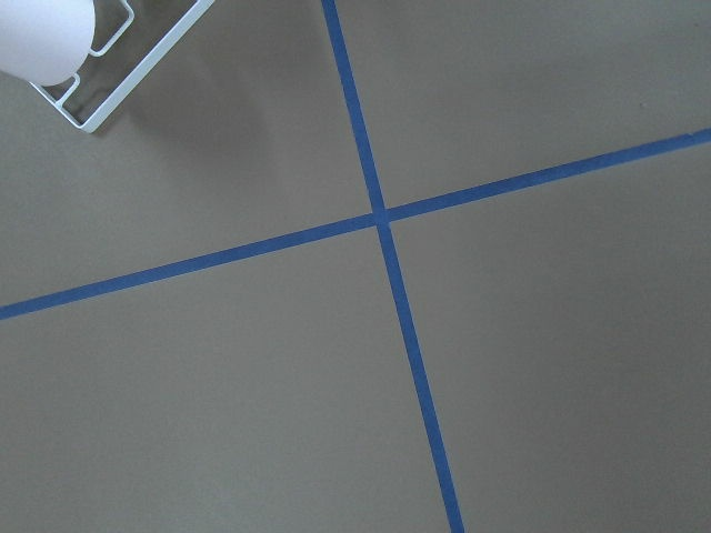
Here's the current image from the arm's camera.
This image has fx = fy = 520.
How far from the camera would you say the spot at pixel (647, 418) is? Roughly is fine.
Its depth is about 37cm.
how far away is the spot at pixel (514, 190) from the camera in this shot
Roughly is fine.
About 38cm from the camera.
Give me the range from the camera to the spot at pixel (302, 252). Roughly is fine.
Around 39cm.
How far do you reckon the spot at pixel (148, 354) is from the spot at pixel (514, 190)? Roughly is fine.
My estimate is 30cm.
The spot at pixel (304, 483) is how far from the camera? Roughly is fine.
39cm from the camera.
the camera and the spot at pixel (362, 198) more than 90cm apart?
No.
